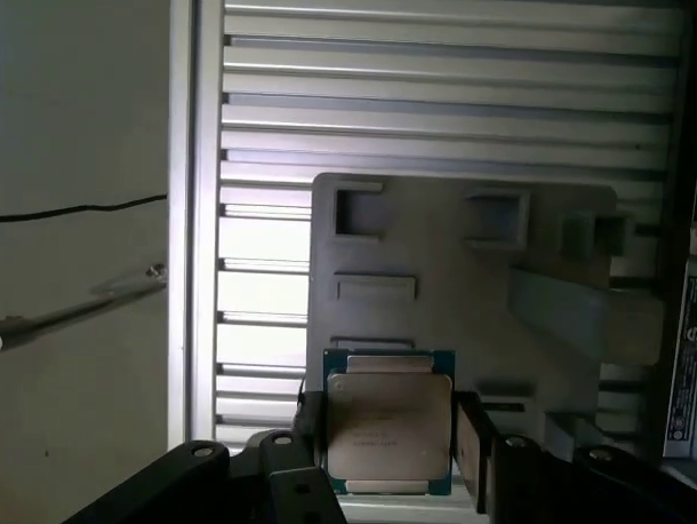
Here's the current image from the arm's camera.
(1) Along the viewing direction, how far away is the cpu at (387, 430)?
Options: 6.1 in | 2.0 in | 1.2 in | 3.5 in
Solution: 6.1 in
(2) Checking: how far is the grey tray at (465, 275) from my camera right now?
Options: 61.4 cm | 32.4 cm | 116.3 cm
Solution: 32.4 cm
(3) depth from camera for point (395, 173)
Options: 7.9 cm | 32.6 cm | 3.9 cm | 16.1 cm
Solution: 32.6 cm
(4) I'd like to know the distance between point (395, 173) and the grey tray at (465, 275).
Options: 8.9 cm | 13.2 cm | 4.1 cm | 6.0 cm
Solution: 8.9 cm
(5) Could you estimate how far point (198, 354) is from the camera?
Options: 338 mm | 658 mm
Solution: 338 mm
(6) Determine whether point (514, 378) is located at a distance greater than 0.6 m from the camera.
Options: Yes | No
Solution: No
